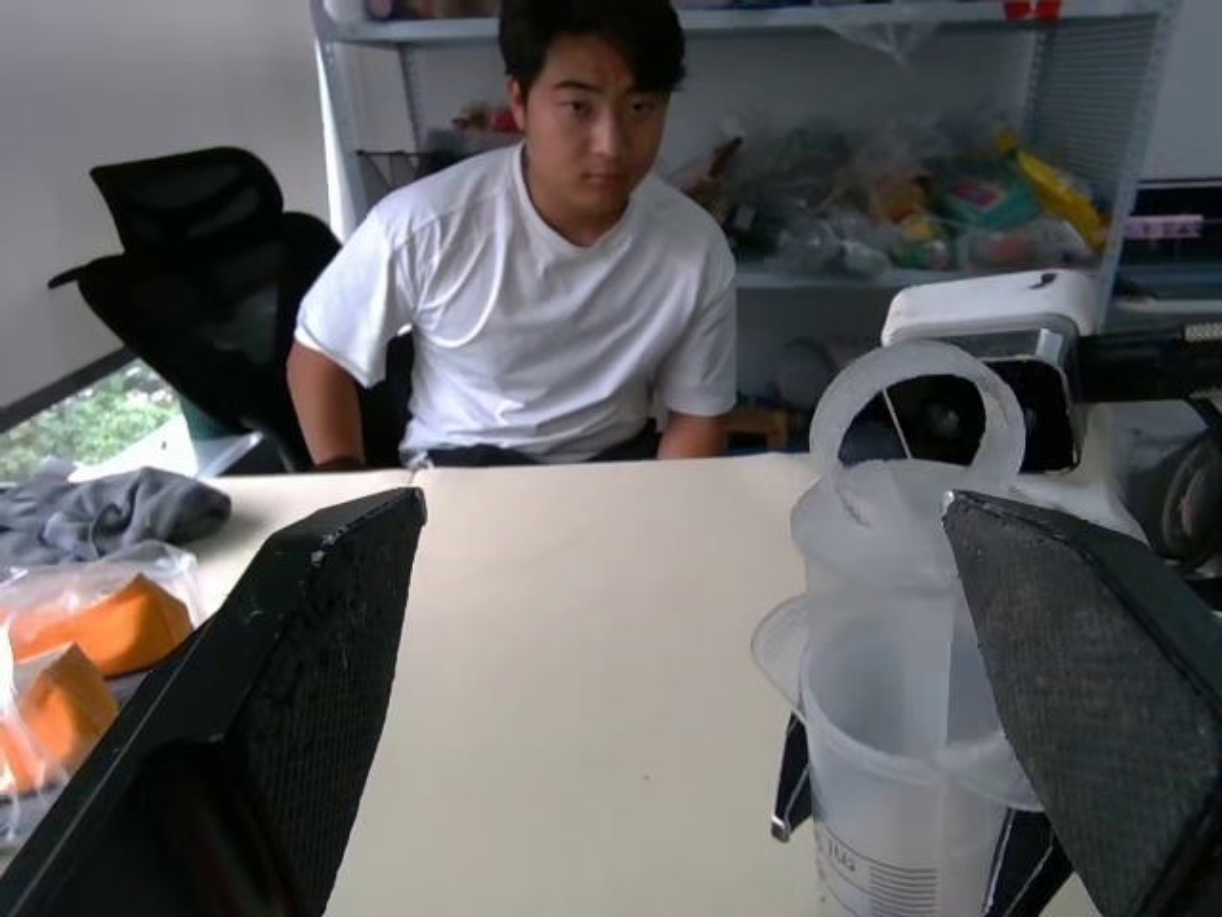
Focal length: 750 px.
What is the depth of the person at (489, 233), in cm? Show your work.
Physical size: about 46.6 cm
Opposite edges: (351, 238), (717, 226)
Size in the image = sqrt((717 - 351)^2 + (238 - 226)^2) = 366 px
Distance from the camera = focal length * physical size / size in the image = 750 * 46.6 / 366 = 95.5 cm
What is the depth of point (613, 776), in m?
0.369
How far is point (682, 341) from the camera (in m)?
1.025
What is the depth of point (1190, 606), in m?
0.066
